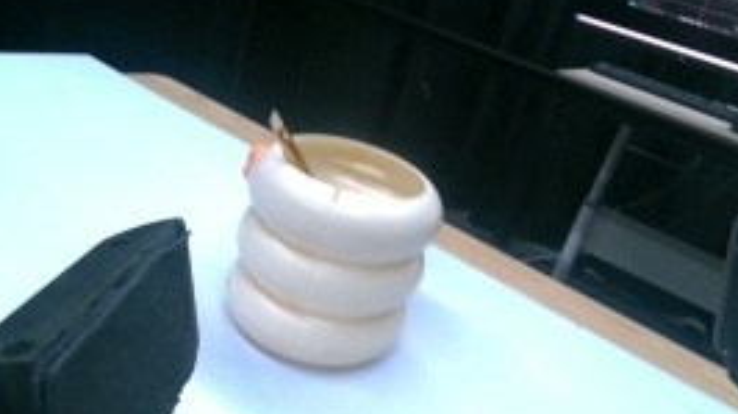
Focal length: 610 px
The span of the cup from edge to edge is 98mm.
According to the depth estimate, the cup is 285mm from the camera.
